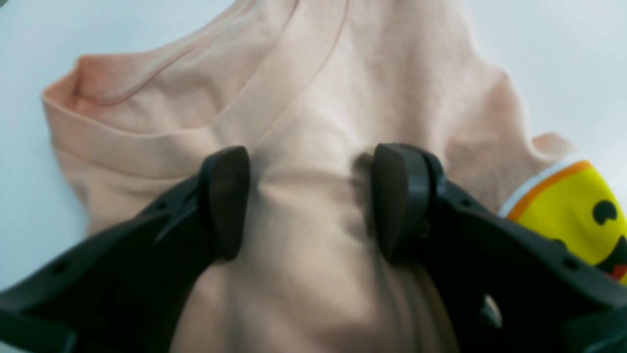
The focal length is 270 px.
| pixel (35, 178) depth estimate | 5.6 inches |
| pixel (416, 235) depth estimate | 3.3 inches |
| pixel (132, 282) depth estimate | 2.4 inches |
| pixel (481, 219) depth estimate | 2.6 inches |
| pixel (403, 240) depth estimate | 3.3 inches |
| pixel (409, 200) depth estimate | 3.0 inches |
